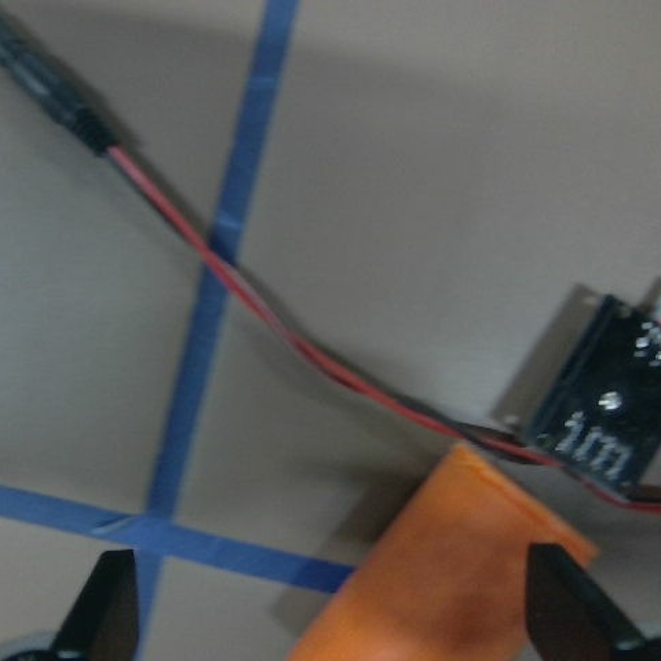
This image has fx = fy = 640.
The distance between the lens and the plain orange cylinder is 6.3 inches.
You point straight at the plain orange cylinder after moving 1.1 inches right and 0.3 inches down.
